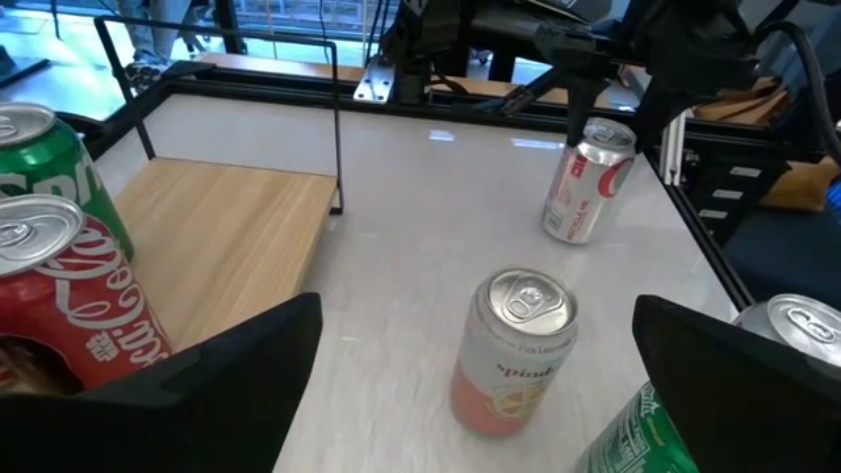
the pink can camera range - 23.1 cm
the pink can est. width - 5.9 cm
